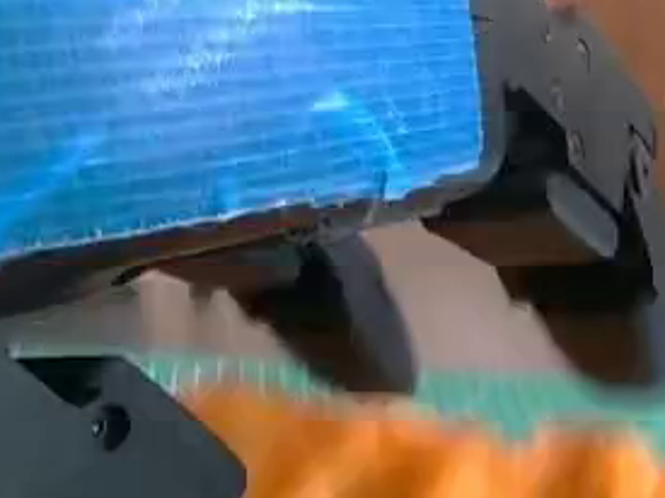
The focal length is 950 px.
In three-dimensional space, how far apart are pixel (424, 298) and pixel (540, 378) in cm? No need to be exact. Number only. Answer: 128
Not the pixel distance, the real one: how far is pixel (475, 356) from pixel (571, 395) in cm? No need to be exact. Number only. Answer: 116
camera to pixel (424, 298) distance pls
Answer in cm. No need to be exact. Number only. Answer: 175
camera distance: pixel (540, 378) less than pixel (475, 356)? Answer: Yep.
Pixel (571, 395): more than 30cm from the lens or not? Answer: Yep.
